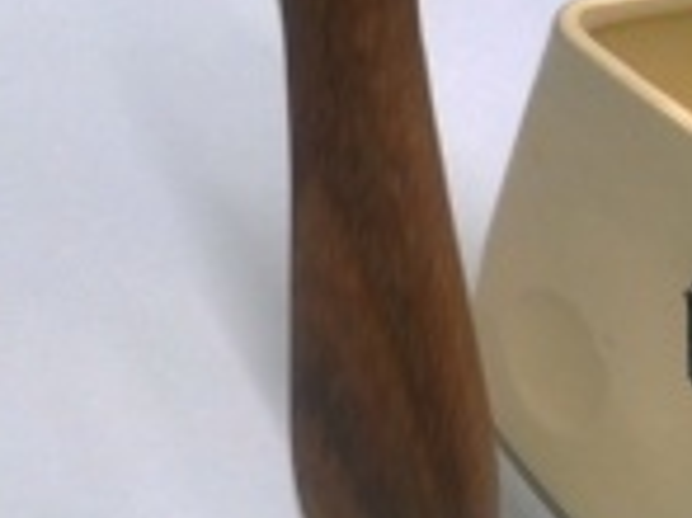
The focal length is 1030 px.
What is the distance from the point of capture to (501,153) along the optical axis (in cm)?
37.7

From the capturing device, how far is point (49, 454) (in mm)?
248

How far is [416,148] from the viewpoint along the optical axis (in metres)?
0.137

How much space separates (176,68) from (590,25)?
0.204m

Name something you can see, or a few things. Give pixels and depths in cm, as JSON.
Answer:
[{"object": "brown wooden brush handle", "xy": [374, 218], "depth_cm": 13.8}, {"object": "cream square cup", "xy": [600, 270], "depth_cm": 22.0}]

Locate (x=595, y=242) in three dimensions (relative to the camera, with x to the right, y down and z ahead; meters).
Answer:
(0.050, -0.004, 0.219)

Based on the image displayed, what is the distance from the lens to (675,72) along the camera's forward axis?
25.3 cm

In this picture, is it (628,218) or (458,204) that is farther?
(458,204)

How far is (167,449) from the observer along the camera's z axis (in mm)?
255

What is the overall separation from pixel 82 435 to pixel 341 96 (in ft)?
0.497

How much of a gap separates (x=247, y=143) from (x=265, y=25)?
0.289ft

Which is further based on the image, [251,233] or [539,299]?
[251,233]

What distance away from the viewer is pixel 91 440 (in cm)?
25.4

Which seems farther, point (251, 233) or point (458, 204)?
point (458, 204)

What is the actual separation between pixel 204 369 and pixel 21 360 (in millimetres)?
49

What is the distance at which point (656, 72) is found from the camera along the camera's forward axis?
0.248 m

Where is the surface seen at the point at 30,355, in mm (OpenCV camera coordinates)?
(-85, 26, 271)

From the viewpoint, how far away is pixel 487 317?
0.260 m
